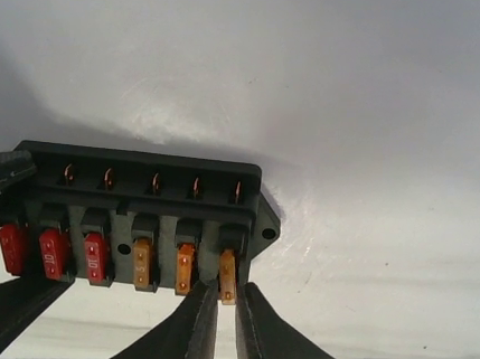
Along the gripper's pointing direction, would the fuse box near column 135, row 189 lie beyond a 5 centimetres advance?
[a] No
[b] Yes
a
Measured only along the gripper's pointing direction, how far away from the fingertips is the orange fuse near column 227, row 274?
5 millimetres
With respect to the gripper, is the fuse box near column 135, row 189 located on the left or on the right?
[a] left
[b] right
a
